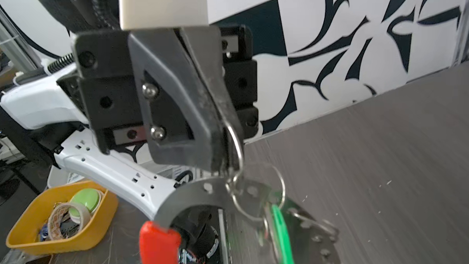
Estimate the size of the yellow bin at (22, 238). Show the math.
True size: about 25.6 cm
Edge pixels: (16, 223), (115, 212)
Size in pixels = sqrt((115 - 16)^2 + (223 - 212)^2) = 100 px
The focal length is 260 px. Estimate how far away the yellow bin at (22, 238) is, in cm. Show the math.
Depth = focal length * true size / size in pixels = 260 * 25.6 / 100 = 66.6 cm
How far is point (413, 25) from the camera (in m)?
0.67
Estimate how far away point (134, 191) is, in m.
0.42
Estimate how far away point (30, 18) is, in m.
0.53
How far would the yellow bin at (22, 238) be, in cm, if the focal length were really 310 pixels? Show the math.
Depth = focal length * true size / size in pixels = 310 * 25.6 / 100 = 79.4 cm
